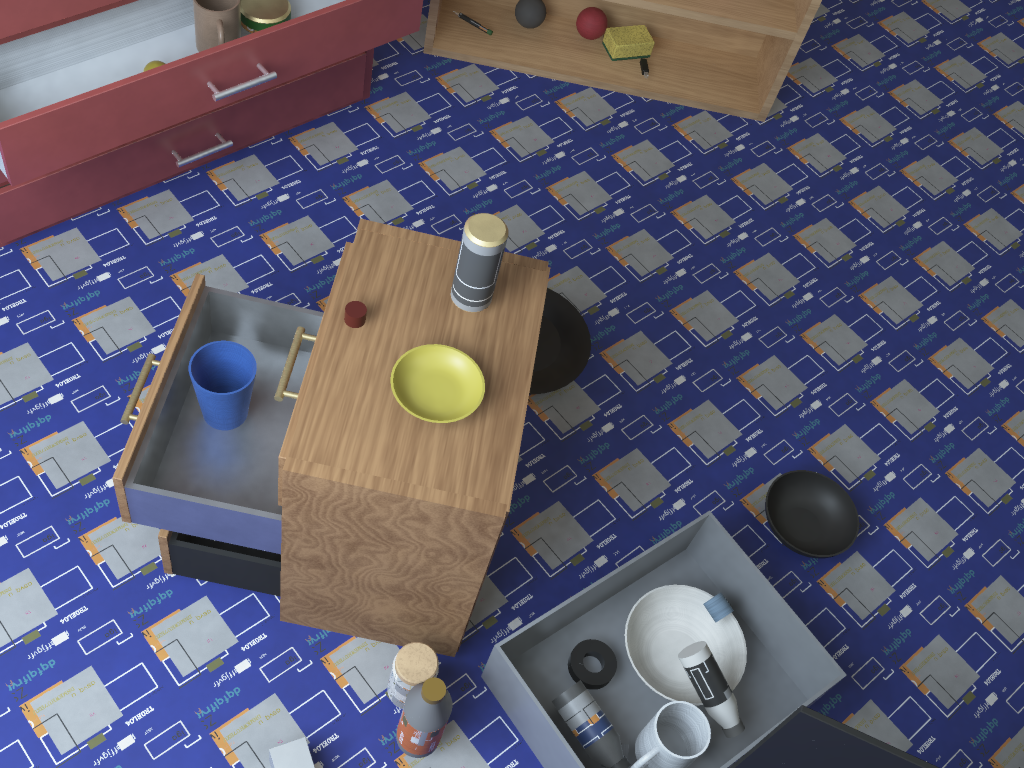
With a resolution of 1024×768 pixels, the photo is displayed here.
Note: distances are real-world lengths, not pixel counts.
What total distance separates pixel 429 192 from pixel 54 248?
66.6 centimetres

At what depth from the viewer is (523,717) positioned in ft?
5.090

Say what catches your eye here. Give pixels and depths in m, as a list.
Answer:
- can [479,262]: 1.356 m
- cylinder [355,314]: 1.381 m

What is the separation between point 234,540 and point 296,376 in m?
0.280

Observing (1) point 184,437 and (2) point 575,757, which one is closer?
(2) point 575,757

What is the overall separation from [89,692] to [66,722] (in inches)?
1.82

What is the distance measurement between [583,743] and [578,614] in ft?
0.667

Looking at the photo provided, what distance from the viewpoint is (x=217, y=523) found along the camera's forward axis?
1463 mm

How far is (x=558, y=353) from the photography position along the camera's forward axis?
1970 mm

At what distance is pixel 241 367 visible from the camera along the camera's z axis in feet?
5.169

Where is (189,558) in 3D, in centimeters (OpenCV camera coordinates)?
(-44.3, 24.0, 156.2)

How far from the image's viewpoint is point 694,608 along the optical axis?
171.4cm

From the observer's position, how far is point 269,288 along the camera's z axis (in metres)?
1.945

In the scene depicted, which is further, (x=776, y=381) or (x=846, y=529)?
(x=776, y=381)

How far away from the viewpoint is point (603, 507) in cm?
181.7

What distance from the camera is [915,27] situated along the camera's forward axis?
2707mm

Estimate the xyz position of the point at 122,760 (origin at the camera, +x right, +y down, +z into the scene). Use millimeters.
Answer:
(-506, 489, 1478)
